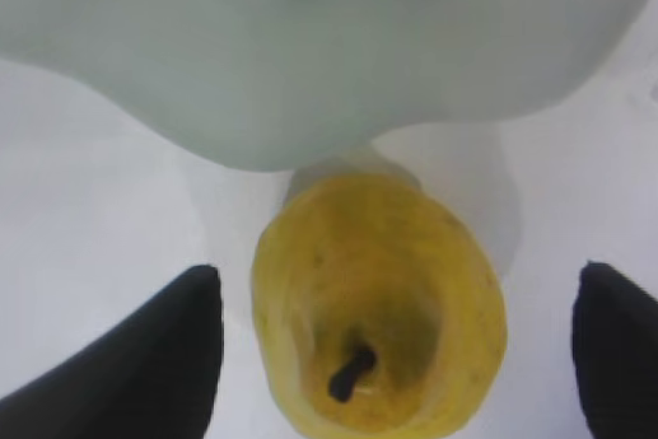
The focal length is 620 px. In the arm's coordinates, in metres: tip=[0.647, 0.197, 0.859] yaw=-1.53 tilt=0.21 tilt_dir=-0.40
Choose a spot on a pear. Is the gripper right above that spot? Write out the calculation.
Pear: at (377, 331)
Spot straight below the gripper: (390, 275)
Error right in the image ≈ -0.003 m
Error up in the image ≈ -0.008 m
Image right, in the arm's axes = (cos(yaw), sin(yaw)) = (cos(-1.53), sin(-1.53)) = (0.041, -0.999)
Image up, in the arm's axes = (-sin(yaw), cos(yaw)) = (0.999, 0.041)
Move = error right × image right + error up × image up = -0.003 × (0.041, -0.999) + (-0.008) × (0.999, 0.041) = (-0.008, 0.003) m
New position = tip + move = (0.647, 0.197) + (-0.008, 0.003) = (0.639, 0.200) m
Distance to move = √((-0.008)² + 0.003²) = 0.009 m
Lined up (within 0.02 m)? 0.009 < 0.02, so yes
